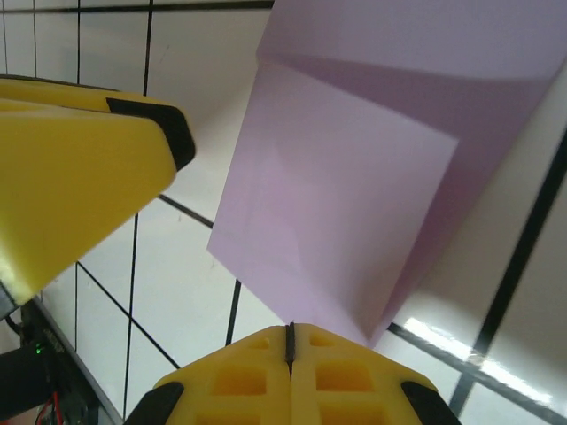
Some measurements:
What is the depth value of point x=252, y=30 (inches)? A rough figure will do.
About 6 inches.
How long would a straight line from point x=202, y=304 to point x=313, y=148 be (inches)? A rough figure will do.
About 4 inches.
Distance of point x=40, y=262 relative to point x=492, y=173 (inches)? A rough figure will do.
About 4 inches.
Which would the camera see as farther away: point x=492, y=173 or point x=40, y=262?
Point x=492, y=173.
